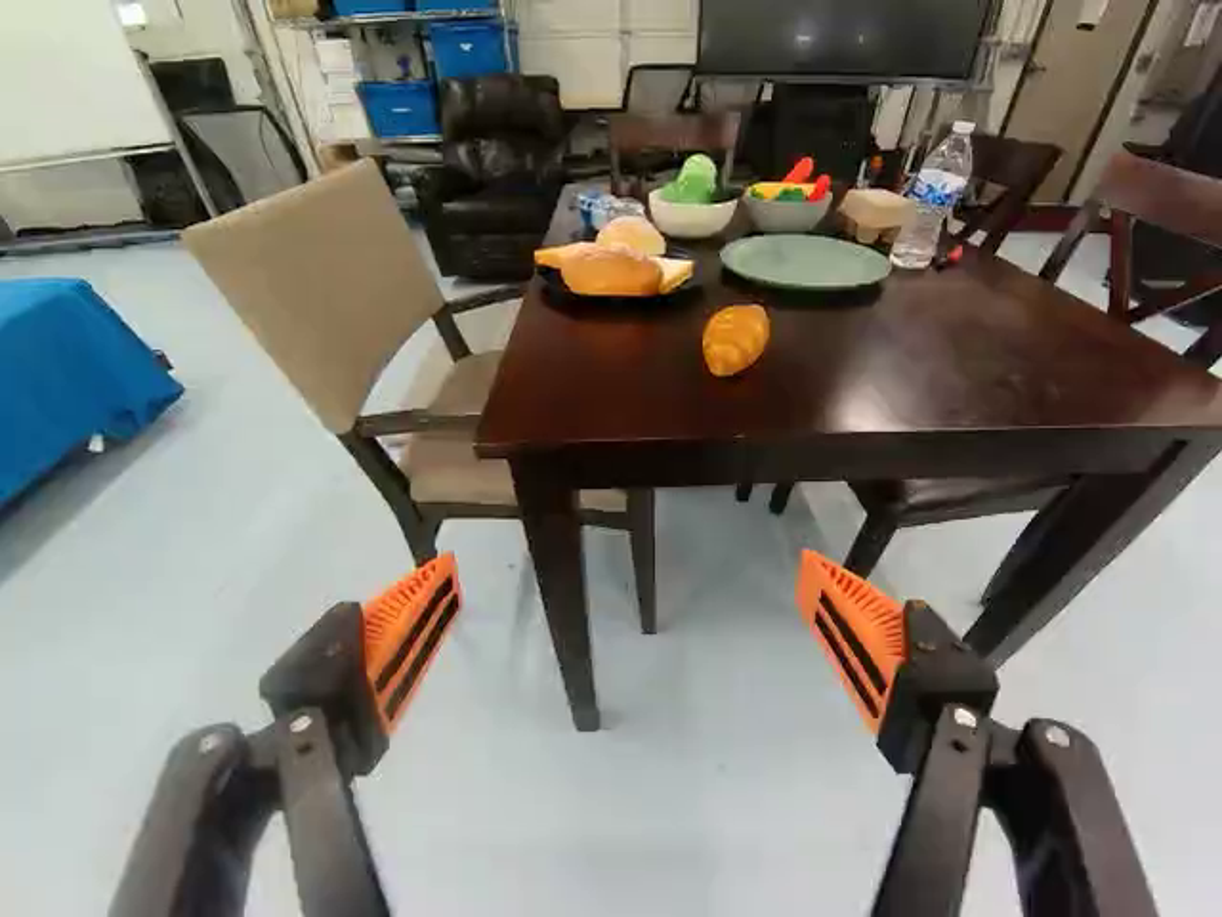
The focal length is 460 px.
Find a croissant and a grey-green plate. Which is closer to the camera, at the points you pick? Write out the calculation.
Croissant: pixel (736, 333), depth ≈ 45.7 cm
Grey-green plate: pixel (795, 262), depth ≈ 73.0 cm
Comparison: 45.7 < 73.0
Answer: croissant
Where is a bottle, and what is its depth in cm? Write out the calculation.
Position in the image: (940, 182)
Opposite edges: (912, 184), (954, 203)
Size in pixels = √((954 - 912)² + (203 - 184)²) = 46 px
True size ≈ 6.8 cm
Depth = focal length · true size / size in pixels = 460 · 6.8 / 46 = 68.0 cm
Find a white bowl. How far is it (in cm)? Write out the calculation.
Position in the image: (680, 220)
Opposite edges: (649, 211), (727, 221)
Size in pixels = √((727 - 649)² + (221 - 211)²) = 79 px
True size ≈ 14.1 cm
Depth = focal length · true size / size in pixels = 460 · 14.1 / 79 = 82.1 cm
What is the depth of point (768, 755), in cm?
80.7
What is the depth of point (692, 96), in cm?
328.6
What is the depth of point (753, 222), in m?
0.86
